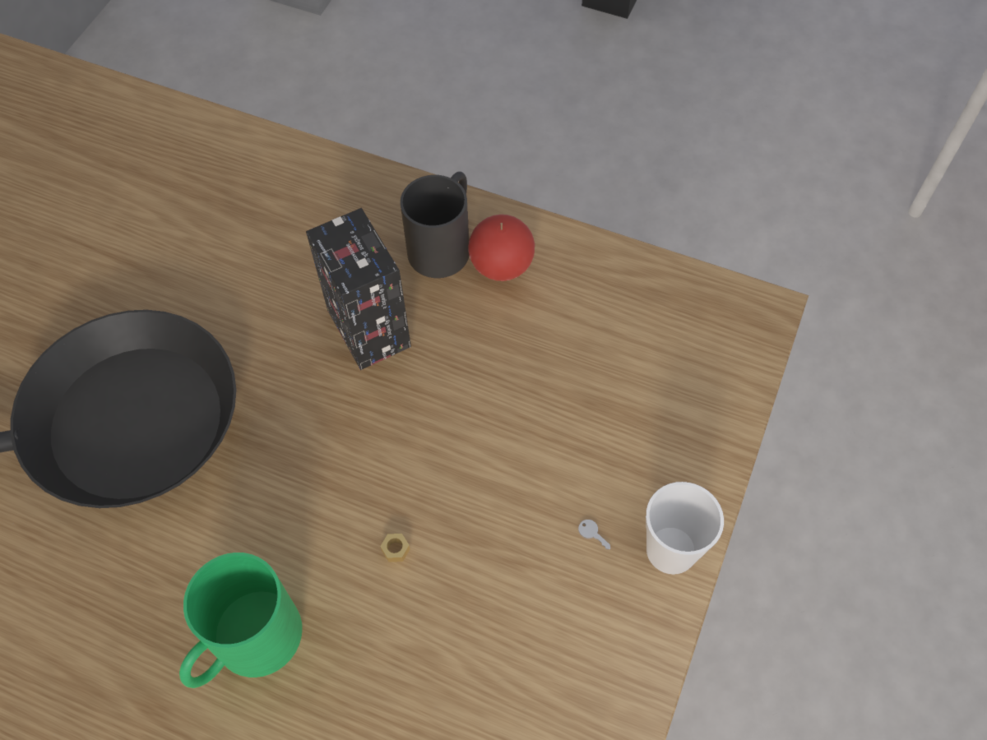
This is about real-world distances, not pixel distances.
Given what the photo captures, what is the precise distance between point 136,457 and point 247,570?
22.5cm

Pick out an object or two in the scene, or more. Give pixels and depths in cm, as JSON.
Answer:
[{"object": "mug", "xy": [436, 208], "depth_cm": 124.3}, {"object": "nut", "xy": [392, 540], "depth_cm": 107.4}]

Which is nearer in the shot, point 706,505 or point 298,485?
point 706,505

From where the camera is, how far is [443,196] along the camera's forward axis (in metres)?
1.221

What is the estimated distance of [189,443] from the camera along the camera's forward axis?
113.4 cm

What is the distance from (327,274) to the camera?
1.075 m

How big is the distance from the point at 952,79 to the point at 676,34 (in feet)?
2.171

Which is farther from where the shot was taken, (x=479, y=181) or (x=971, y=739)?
(x=479, y=181)

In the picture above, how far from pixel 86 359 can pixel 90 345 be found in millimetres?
17

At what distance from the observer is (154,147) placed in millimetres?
1348

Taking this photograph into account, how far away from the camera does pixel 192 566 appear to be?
1070mm

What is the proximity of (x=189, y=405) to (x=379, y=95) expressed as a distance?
4.852ft

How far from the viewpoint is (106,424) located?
1147 mm

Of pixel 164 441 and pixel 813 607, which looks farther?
pixel 813 607

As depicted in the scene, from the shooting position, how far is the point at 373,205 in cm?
129.8

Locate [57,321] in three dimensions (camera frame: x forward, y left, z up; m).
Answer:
(1.218, 0.512, 0.057)

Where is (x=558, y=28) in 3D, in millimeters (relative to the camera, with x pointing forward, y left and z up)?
(2567, -162, 847)

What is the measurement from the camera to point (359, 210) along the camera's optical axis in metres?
1.098
